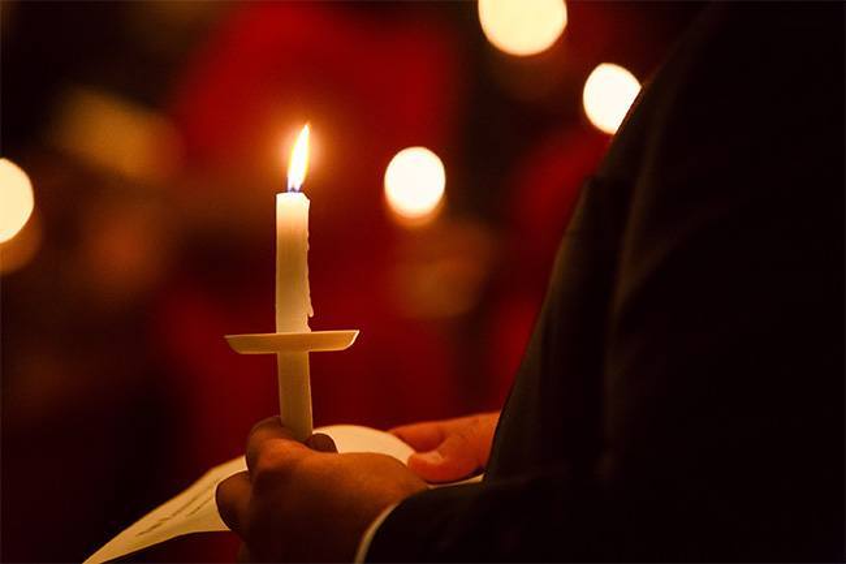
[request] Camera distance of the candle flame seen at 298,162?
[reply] Roughly 25.5 inches.
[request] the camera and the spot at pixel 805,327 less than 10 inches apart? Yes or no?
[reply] No.
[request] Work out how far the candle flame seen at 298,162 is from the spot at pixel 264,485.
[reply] Roughly 7.5 inches.
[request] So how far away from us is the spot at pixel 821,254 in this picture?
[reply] Roughly 19.2 inches.
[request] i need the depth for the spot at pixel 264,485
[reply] Roughly 23.2 inches.
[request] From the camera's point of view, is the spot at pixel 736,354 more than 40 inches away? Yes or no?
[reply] No.
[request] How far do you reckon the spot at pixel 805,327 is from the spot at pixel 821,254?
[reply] Roughly 1.3 inches.
